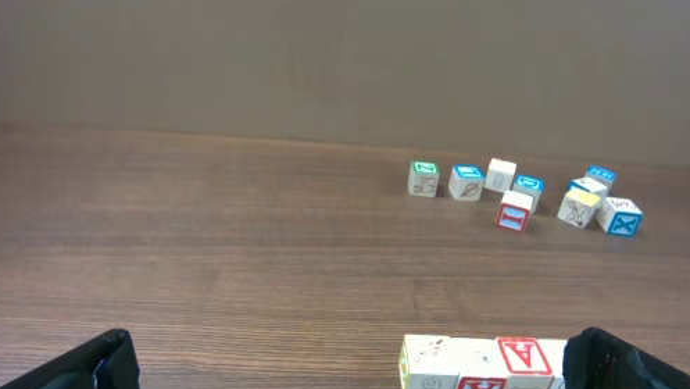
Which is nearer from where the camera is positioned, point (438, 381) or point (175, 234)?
point (438, 381)

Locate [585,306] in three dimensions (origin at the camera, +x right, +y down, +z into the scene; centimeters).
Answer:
(20.3, 9.4, 37.2)

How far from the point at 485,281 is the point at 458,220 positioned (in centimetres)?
9.8

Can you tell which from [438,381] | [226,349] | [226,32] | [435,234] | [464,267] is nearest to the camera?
[438,381]

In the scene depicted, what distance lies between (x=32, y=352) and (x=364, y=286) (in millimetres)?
230

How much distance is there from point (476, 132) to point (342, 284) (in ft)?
1.16

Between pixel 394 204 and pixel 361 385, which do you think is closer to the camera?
pixel 361 385

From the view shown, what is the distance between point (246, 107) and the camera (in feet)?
1.95

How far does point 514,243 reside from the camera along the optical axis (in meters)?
0.44

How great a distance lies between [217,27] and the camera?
54.3cm

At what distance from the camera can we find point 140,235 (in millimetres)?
407

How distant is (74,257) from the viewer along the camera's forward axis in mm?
374

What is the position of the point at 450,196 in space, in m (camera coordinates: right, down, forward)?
(0.122, 0.002, 0.516)

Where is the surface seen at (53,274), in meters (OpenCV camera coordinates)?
(-0.225, 0.062, 0.354)

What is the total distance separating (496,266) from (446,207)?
0.10 meters

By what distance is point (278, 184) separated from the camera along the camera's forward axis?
0.51 meters

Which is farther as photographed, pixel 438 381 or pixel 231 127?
pixel 231 127

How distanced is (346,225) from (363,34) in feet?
0.83

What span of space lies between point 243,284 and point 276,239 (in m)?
0.07

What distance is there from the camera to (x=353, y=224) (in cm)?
45.0

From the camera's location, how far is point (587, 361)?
89 mm

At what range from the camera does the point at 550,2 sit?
0.54 m

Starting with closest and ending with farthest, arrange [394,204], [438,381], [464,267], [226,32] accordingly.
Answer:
[438,381] < [464,267] < [394,204] < [226,32]
